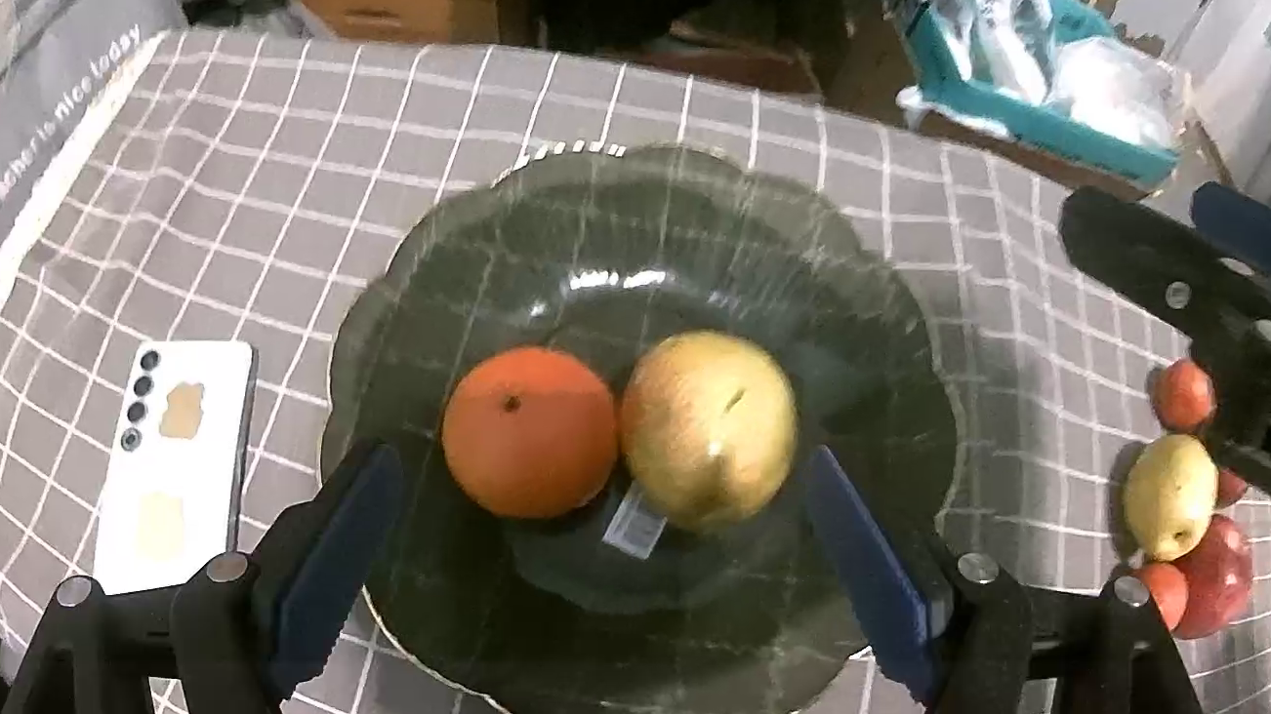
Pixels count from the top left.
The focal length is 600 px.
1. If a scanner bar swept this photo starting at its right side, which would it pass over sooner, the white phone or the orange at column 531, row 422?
The orange.
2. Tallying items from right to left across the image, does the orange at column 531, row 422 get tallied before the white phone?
Yes.
